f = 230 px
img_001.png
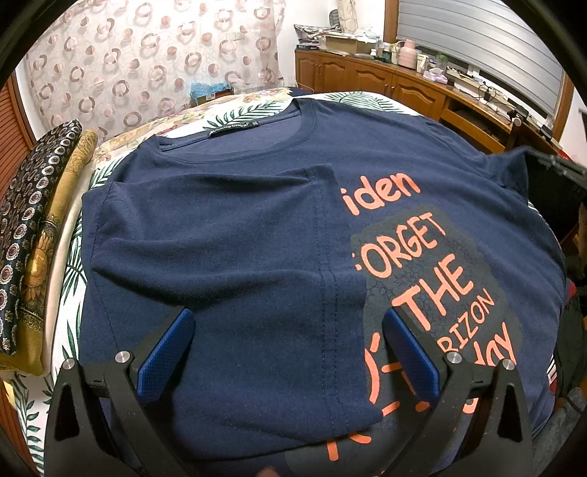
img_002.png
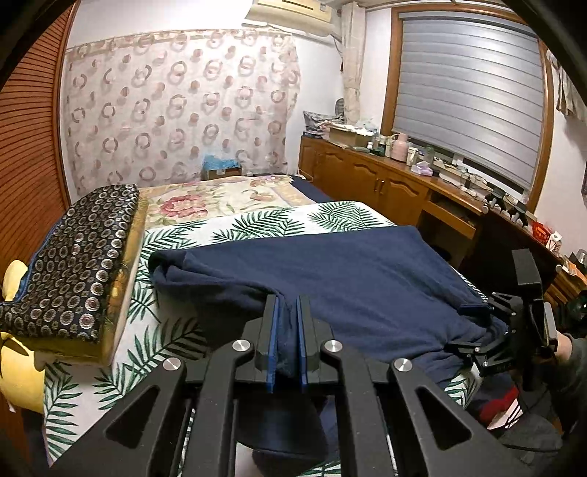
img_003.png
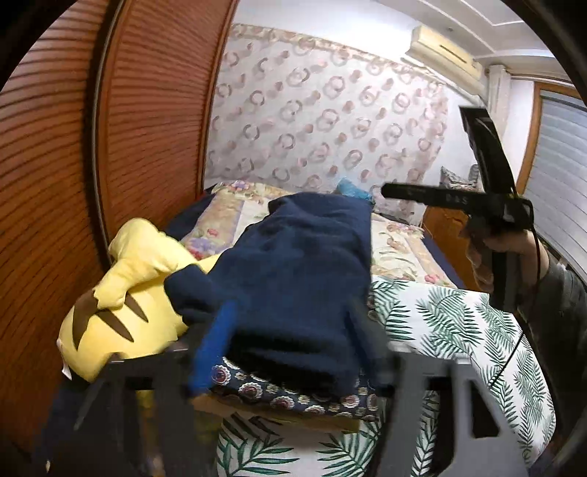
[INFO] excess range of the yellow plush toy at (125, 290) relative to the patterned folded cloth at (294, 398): 17.8 centimetres
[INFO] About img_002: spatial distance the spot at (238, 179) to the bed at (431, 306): 132.5 centimetres
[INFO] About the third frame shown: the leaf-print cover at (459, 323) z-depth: 30.7 centimetres
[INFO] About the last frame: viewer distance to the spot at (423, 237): 134.6 centimetres
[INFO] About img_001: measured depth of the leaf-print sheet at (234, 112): 26.6 centimetres
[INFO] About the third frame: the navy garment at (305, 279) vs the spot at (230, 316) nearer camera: the spot at (230, 316)
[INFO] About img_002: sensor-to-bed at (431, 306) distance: 26.5 centimetres
